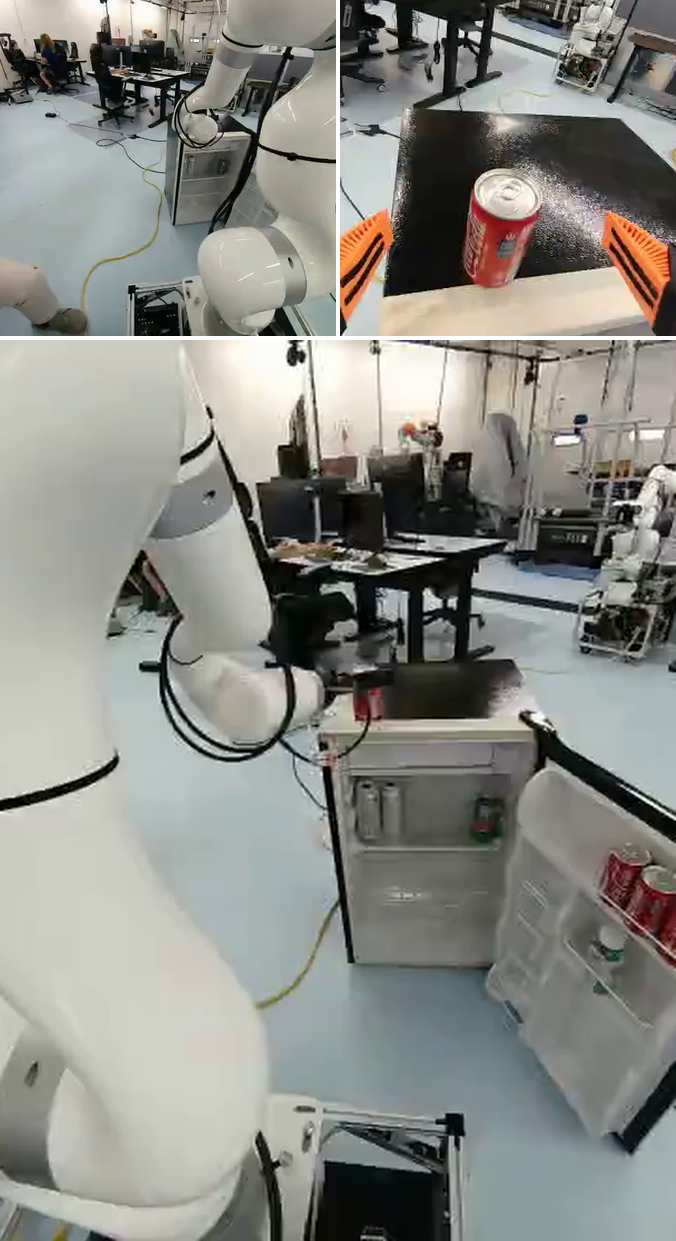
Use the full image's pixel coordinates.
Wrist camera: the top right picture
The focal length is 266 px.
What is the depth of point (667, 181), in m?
0.45
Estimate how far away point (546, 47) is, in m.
4.28
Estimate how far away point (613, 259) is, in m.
0.17
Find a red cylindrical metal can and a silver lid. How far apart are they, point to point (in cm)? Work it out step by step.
Red cylindrical metal can: at (494, 245), depth ≈ 21.4 cm
Silver lid: at (507, 193), depth ≈ 21.3 cm
Offset across the image ≈ 4.4 cm
Depth offset = 21.4 - 21.3 = 0.1 cm
Total distance = √(offset across the image² + depth offset²) = √(4.4² + 0.1²) = 4.4 cm
